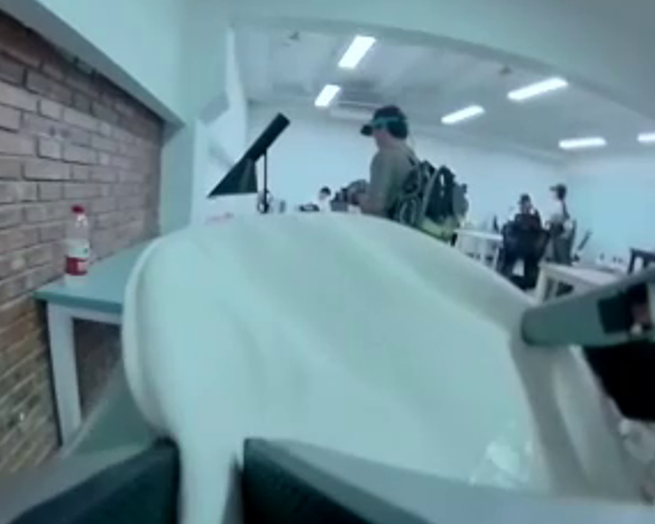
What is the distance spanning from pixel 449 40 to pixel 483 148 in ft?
12.07

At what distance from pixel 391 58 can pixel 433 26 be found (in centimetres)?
260.9

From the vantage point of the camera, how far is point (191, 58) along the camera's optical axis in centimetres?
172.9

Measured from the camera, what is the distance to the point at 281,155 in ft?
16.87

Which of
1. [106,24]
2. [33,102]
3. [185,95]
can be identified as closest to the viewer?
[33,102]

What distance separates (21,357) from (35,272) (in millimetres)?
236

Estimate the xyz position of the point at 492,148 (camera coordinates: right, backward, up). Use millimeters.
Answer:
(2598, -5412, 1700)

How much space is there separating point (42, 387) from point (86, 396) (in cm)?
21.6

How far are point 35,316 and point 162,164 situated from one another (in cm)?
131.4

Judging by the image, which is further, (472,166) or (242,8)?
(472,166)

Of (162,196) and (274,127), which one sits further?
(162,196)

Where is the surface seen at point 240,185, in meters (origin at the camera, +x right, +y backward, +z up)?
(-0.228, -0.915, 0.212)

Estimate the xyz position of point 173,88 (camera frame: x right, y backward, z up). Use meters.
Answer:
(-0.688, -1.462, 0.860)

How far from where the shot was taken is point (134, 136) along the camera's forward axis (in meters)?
1.33

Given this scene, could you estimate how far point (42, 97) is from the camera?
63.8 centimetres

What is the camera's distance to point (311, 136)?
17.019ft

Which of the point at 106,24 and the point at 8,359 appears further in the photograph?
the point at 106,24

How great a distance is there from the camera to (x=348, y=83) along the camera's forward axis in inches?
195.29

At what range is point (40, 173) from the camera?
0.67 meters

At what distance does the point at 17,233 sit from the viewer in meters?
0.60

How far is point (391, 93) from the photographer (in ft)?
16.57

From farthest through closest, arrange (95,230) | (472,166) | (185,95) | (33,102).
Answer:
(472,166)
(185,95)
(95,230)
(33,102)

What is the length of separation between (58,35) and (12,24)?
11.7cm
